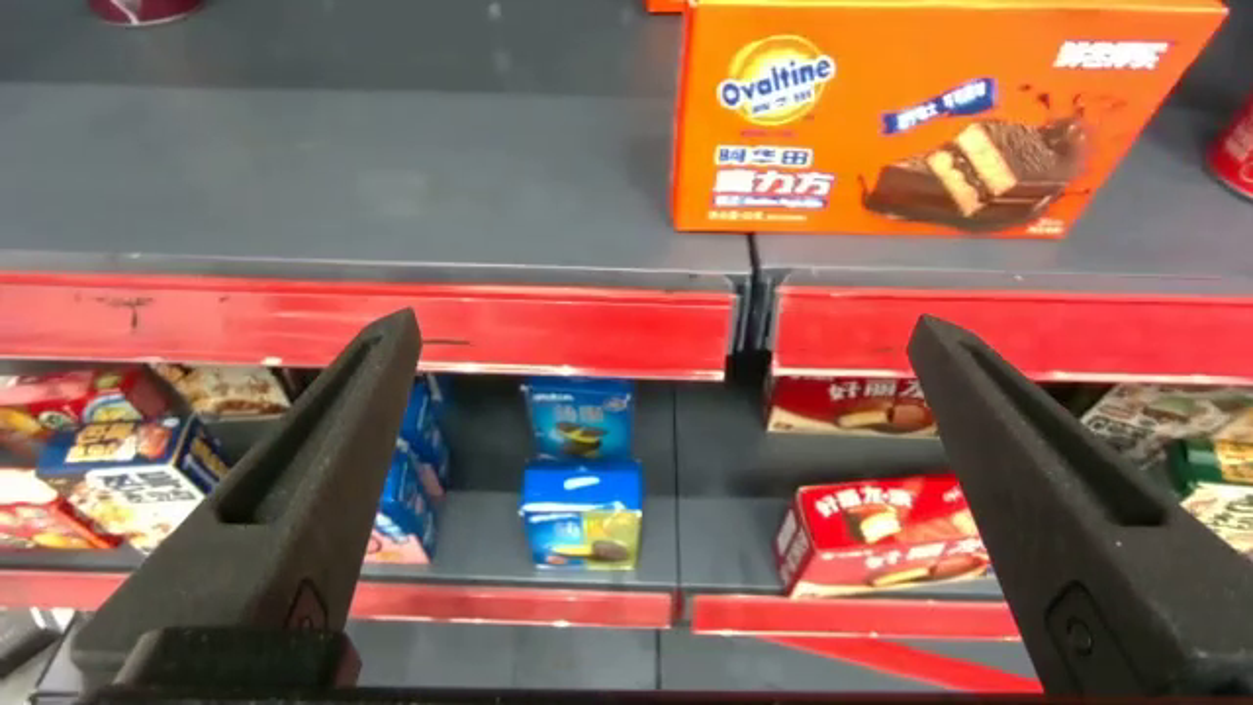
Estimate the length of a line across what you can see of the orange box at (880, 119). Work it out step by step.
True size ≈ 17.5 cm
Edges: (678, 119), (1148, 119)
Size in pixels = 1148 − 678 = 470 px
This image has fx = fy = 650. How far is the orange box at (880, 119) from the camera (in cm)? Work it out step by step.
Depth = focal length × true size ÷ size in pixels = 650 × 17.5 ÷ 470 = 24.2 cm
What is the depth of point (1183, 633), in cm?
6.5
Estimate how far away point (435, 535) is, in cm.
57.3
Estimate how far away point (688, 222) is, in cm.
30.0
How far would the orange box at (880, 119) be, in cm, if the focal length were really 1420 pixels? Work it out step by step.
Depth = focal length × true size ÷ size in pixels = 1420 × 17.5 ÷ 470 = 52.9 cm
